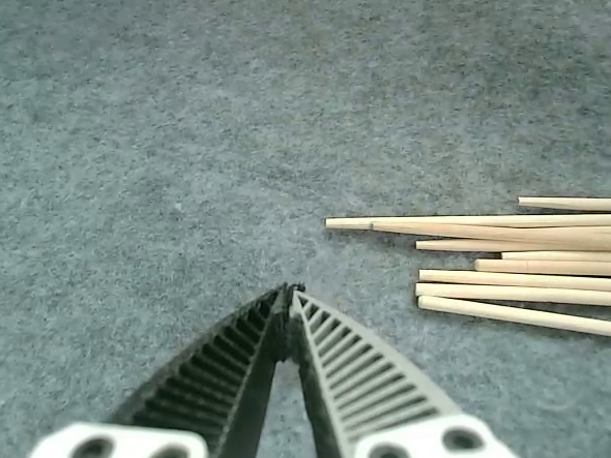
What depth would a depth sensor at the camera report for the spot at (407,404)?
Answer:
about 8.7 cm
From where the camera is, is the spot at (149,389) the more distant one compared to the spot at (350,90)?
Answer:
nope
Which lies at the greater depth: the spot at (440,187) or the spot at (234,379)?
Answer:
the spot at (440,187)
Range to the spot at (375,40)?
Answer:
about 28.3 cm
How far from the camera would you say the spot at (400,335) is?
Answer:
about 19.4 cm
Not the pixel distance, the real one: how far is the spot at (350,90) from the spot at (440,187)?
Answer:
about 7.9 cm
